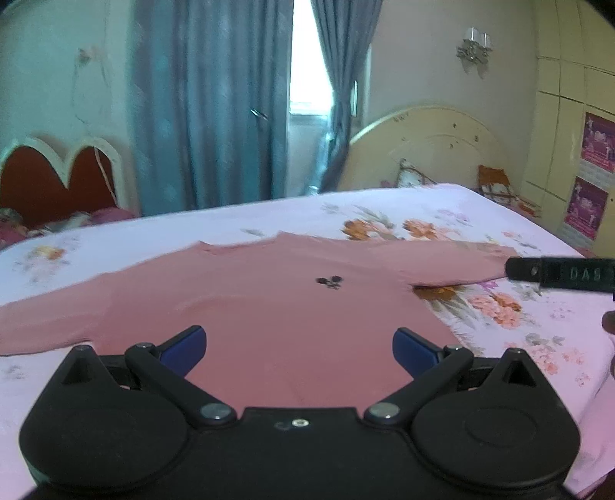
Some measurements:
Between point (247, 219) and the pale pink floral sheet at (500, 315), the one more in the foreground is the pale pink floral sheet at (500, 315).
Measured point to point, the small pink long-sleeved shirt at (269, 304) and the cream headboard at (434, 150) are 188 centimetres apart.
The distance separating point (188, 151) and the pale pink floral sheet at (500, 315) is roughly 155 centimetres.
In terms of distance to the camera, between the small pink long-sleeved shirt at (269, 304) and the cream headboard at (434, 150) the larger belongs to the cream headboard.
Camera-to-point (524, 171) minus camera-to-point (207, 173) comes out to 62 centimetres.
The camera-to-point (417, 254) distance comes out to 58 centimetres.
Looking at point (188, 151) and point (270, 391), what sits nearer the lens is point (270, 391).
